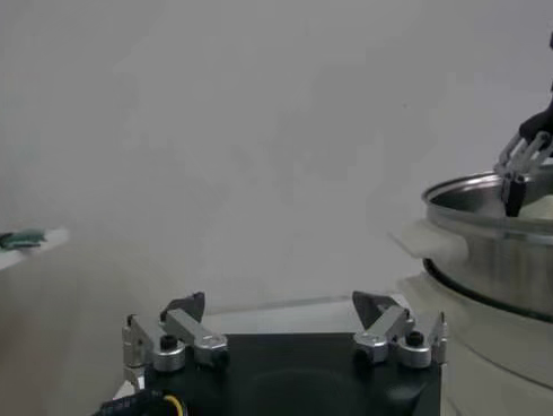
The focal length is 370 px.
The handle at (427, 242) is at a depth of 31.4 centimetres.
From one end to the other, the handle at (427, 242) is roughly 6.5 centimetres.
